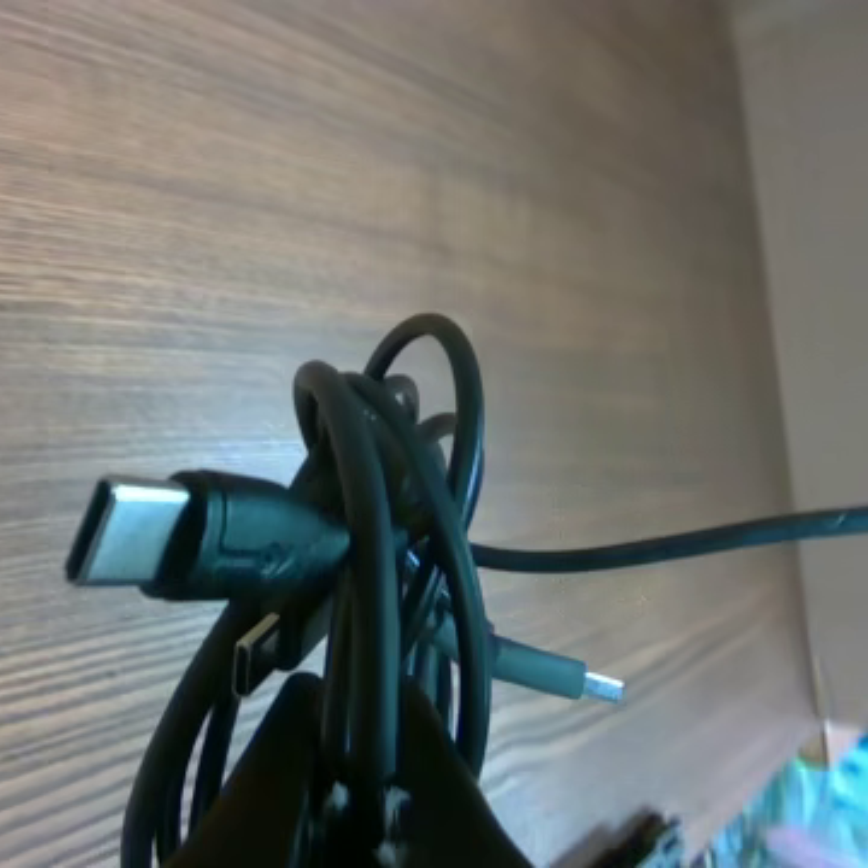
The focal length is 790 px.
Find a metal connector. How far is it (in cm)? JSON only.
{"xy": [133, 514], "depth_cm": 8.3}
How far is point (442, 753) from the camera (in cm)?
7.2
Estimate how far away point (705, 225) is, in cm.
74.8
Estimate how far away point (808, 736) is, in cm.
81.3
